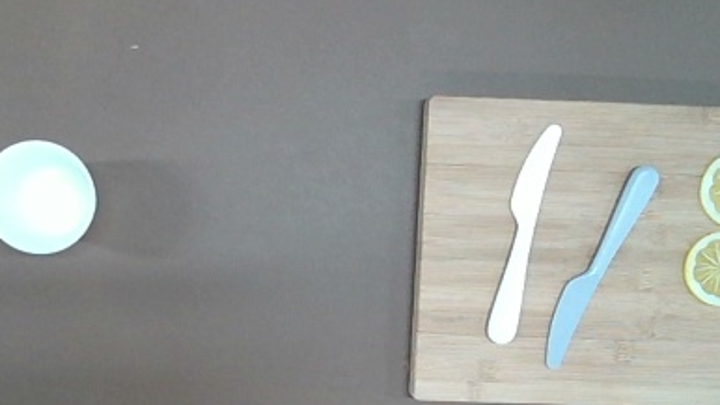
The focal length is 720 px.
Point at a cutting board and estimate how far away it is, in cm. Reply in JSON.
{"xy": [650, 346], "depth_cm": 57.7}
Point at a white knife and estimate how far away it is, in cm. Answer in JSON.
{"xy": [534, 176], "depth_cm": 56.2}
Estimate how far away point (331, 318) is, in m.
0.580
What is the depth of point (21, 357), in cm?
57.8
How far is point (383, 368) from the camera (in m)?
0.584
